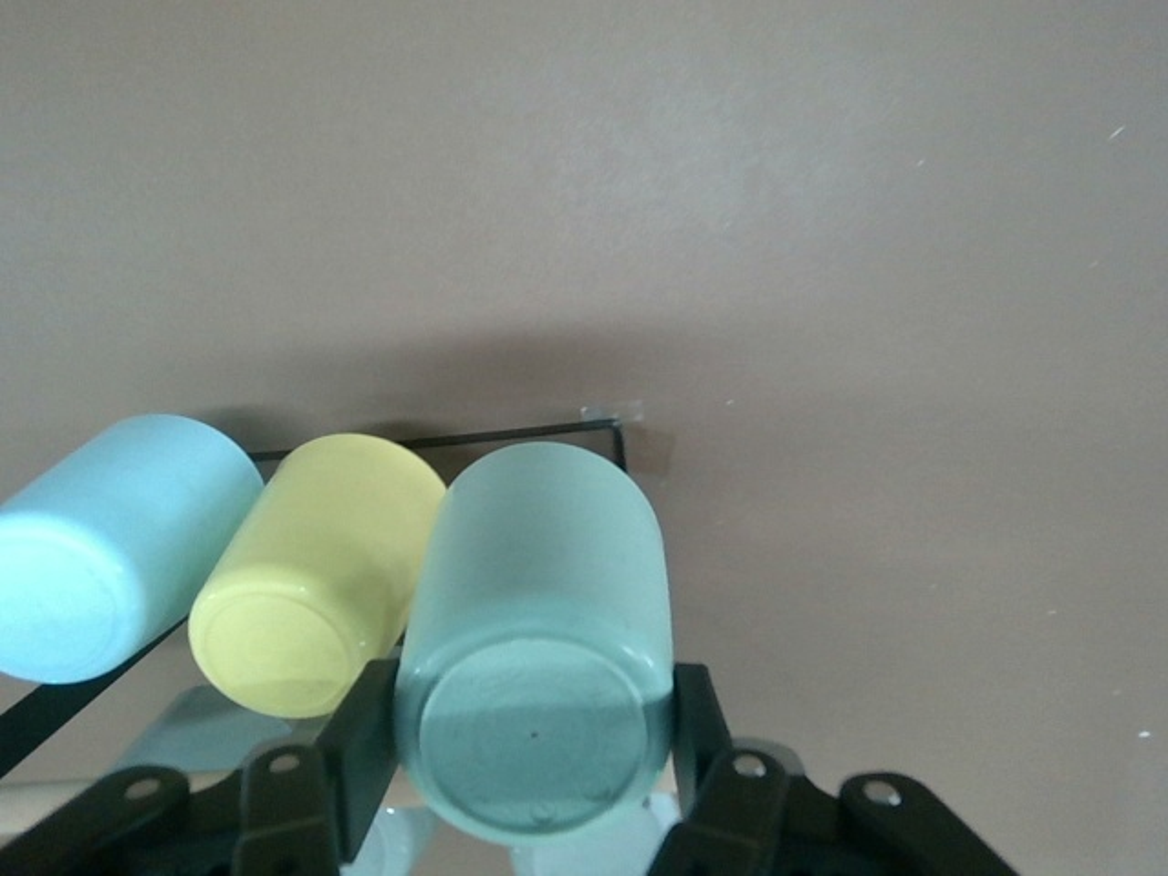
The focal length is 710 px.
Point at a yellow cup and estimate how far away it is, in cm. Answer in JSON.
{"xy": [305, 597], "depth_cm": 20.3}
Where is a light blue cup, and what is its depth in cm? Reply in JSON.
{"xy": [115, 537], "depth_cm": 21.4}
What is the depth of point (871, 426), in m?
0.35
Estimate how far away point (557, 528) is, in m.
0.16
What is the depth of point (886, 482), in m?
0.36
